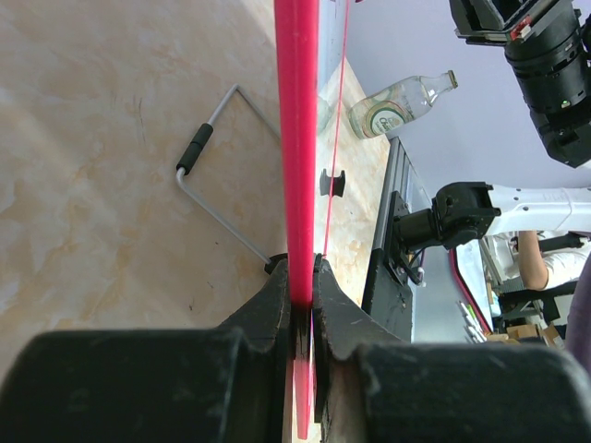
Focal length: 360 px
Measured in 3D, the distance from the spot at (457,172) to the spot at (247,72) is 648 mm.
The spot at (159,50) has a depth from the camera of 274 mm.
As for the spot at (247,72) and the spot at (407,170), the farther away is the spot at (407,170).
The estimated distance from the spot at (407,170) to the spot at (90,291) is 757 mm.
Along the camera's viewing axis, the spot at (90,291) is 186 mm out.
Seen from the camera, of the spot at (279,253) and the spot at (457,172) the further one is the spot at (457,172).
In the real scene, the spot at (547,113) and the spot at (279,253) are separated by 315 mm, point to point.
